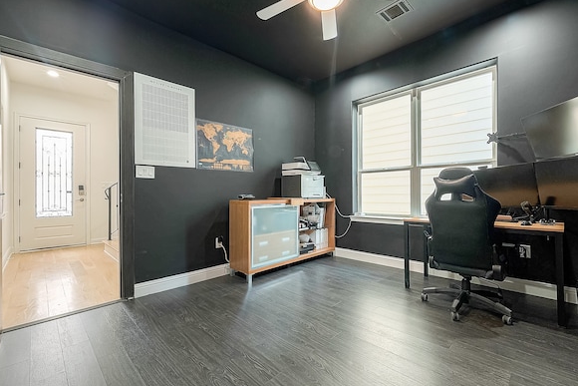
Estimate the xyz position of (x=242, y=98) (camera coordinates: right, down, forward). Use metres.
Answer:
(-0.62, -1.28, 3.43)

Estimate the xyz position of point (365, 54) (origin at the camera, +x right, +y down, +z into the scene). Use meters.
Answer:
(1.04, -1.88, 3.40)

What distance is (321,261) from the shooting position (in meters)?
3.70

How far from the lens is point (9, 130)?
13.6 ft

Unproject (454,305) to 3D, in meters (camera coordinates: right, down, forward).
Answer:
(1.32, 0.89, 1.97)

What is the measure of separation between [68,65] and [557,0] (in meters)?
4.34

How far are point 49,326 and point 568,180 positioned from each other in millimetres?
4123

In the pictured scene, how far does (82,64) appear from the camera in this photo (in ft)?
7.33

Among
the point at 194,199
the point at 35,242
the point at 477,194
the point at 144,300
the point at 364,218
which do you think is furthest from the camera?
the point at 35,242

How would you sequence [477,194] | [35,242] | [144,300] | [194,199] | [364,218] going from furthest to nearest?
[35,242], [364,218], [194,199], [144,300], [477,194]

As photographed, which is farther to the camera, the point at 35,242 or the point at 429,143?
the point at 35,242

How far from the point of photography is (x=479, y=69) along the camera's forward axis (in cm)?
278

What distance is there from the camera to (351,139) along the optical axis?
12.7 ft

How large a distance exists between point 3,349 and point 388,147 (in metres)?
4.13

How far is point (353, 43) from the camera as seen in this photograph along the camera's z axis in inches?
123

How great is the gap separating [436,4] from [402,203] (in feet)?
7.37

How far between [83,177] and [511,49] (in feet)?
22.3

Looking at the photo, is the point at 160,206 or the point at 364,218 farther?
the point at 364,218

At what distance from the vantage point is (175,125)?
9.20 ft

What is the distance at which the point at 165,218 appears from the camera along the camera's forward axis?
8.94ft

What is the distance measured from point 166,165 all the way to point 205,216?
73 cm

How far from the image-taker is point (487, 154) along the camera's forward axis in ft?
8.93

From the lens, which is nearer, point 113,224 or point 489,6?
point 489,6
